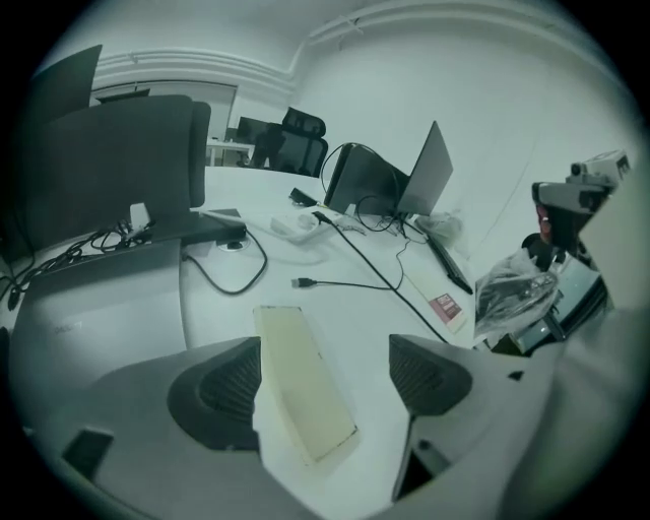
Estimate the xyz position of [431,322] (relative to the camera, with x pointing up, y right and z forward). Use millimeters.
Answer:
(-140, 232, 291)

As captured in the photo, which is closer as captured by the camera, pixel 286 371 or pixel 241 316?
pixel 286 371

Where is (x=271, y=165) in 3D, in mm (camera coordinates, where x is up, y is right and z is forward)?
(667, -392, 935)

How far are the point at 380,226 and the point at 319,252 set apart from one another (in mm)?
423

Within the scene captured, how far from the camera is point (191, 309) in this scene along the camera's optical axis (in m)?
0.156

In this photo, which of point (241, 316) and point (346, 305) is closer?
point (241, 316)

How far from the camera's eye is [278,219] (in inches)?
13.51

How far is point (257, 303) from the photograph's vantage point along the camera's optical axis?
205 mm

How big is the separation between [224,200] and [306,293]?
0.393 meters

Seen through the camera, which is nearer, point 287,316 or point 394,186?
point 287,316

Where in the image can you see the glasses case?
(302, 384)

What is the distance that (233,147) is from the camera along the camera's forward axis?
5.857ft

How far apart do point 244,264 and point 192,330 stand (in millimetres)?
135

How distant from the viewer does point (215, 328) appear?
0.154 metres

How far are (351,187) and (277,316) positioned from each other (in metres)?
0.491

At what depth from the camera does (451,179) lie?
0.944 m

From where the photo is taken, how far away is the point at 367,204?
0.618m

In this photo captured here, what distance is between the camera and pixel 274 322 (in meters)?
0.157
